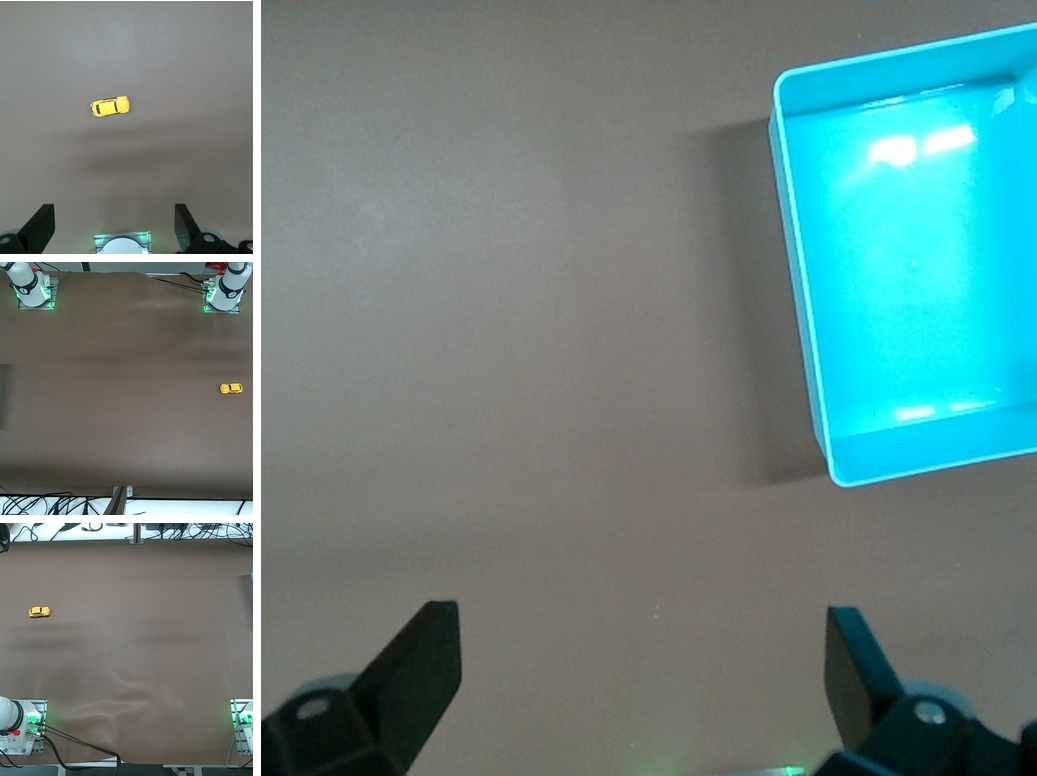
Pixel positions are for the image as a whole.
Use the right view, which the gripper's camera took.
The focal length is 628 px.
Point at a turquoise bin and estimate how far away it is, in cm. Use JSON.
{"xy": [945, 243], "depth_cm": 57.7}
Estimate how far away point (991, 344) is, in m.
0.596
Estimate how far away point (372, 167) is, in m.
0.555
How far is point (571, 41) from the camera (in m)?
0.537
